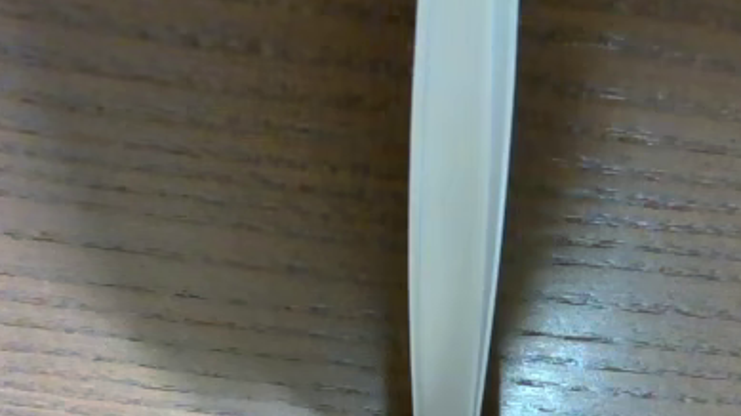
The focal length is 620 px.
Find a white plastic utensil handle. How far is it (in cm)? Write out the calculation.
Pixel: (440, 312)
Edges: (411, 263), (496, 268)
Size in the image = √((496 - 411)² + (268 - 263)²) = 85 px
Physical size ≈ 1.0 cm
Depth = focal length · physical size / size in the image = 620 · 1.0 / 85 = 7.3 cm
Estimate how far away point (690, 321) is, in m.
0.079
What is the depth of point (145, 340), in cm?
8.0
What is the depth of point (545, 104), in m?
0.063
